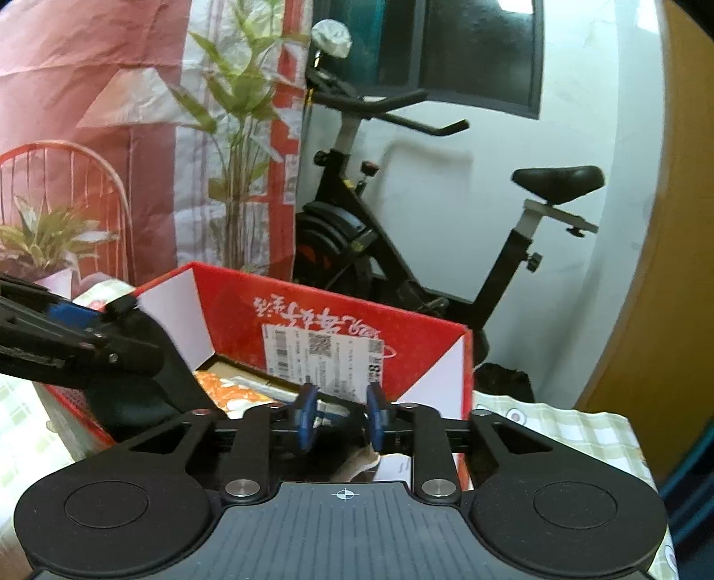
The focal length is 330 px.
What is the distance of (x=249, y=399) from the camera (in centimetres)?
27.8

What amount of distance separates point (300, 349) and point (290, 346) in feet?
0.038

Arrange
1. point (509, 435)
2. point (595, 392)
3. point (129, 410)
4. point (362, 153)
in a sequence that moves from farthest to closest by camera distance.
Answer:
point (362, 153)
point (595, 392)
point (129, 410)
point (509, 435)

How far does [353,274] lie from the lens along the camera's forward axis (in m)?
1.040

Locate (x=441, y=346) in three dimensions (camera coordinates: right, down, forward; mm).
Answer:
(91, 31, 292)

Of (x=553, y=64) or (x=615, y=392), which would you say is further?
(x=553, y=64)

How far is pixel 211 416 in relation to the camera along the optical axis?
8.6 centimetres

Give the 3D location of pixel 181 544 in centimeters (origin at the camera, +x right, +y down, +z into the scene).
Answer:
(-2.5, 3.6, 3.8)

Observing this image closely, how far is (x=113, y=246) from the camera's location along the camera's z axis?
557 millimetres

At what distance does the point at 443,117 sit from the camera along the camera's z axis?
0.978 meters

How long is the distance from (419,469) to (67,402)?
0.197m

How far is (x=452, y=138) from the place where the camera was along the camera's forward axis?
99.0 cm

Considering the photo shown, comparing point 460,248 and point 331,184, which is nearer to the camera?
point 331,184

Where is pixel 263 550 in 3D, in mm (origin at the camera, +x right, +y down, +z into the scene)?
(-12, 37, 41)

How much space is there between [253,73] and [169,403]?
81.1cm

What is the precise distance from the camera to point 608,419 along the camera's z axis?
34.8 cm

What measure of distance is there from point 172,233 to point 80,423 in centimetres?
63.2

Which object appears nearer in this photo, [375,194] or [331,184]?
[331,184]

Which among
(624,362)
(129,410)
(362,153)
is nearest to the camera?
(129,410)

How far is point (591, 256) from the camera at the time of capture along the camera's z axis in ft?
2.777

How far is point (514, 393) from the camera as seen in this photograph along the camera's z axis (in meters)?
1.018

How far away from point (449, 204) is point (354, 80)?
0.745 meters

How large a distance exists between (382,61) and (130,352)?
4.921 ft
